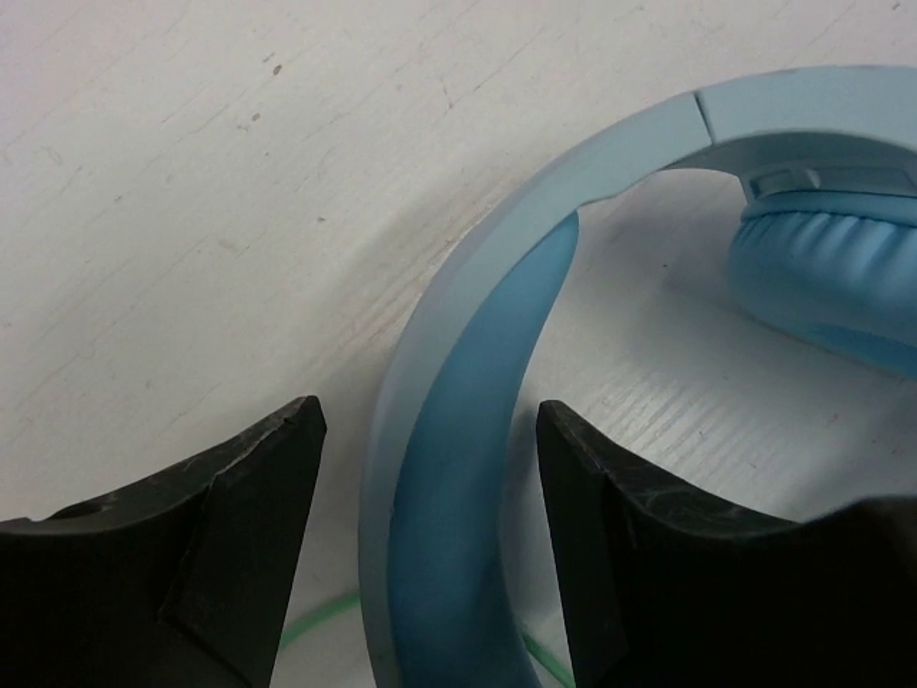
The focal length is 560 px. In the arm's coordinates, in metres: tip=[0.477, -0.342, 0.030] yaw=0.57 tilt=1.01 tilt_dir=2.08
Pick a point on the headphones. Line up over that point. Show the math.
Headphones: pixel (817, 142)
Where the gripper would land: (427, 412)
Gap right in the picture ≈ 0.065 m
Gap up in the picture ≈ 0.046 m
Picture right, in the arm's axes = (cos(yaw), sin(yaw)) = (cos(0.57), sin(0.57)) = (0.842, 0.540)
Picture up, in the arm's axes = (-sin(yaw), cos(yaw)) = (-0.540, 0.842)
Move = gap right × picture right + gap up × picture up = 0.065 × (0.842, 0.540) + 0.046 × (-0.540, 0.842) = (0.030, 0.074) m
Target = tip + move = (0.477, -0.342) + (0.030, 0.074) = (0.507, -0.268) m
Distance to move = √(0.030² + 0.074²) = 0.080 m
Lined up already (within 0.02 m)? 0.080 ≥ 0.02, so no
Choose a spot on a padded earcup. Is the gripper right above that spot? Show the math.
Padded earcup: pixel (823, 261)
Where the gripper would land: (427, 412)
Gap right in the picture ≈ 0.074 m
Gap up in the picture ≈ 0.029 m
Picture right, in the arm's axes = (cos(yaw), sin(yaw)) = (cos(0.57), sin(0.57)) = (0.842, 0.540)
Picture up, in the arm's axes = (-sin(yaw), cos(yaw)) = (-0.540, 0.842)
Move = gap right × picture right + gap up × picture up = 0.074 × (0.842, 0.540) + 0.029 × (-0.540, 0.842) = (0.047, 0.064) m
Target = tip + move = (0.477, -0.342) + (0.047, 0.064) = (0.524, -0.278) m
Distance to move = √(0.047² + 0.064²) = 0.079 m
Lined up (within 0.02 m)? 0.079 ≥ 0.02, so no
